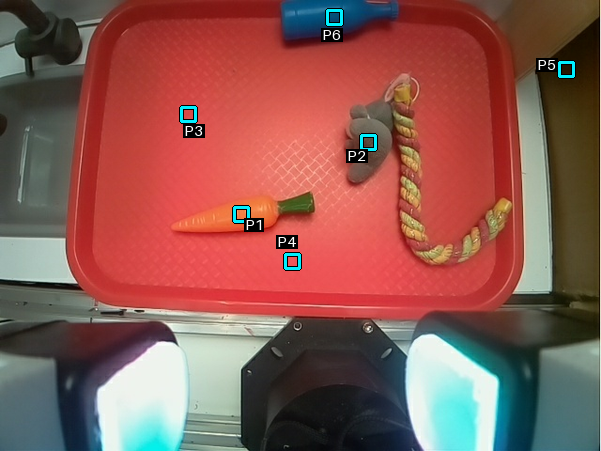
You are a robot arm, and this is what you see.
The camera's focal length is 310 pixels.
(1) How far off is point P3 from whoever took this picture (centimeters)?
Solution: 29.4
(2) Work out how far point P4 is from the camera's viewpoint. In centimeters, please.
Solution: 28.4
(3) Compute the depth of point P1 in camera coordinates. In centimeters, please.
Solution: 26.7
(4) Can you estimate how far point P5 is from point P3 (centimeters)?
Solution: 36.5
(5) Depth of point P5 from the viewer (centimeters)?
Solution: 25.9
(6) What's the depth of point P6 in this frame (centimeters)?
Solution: 26.9
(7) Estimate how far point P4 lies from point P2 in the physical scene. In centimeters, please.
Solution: 12.2
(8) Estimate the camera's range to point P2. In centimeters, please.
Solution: 24.3
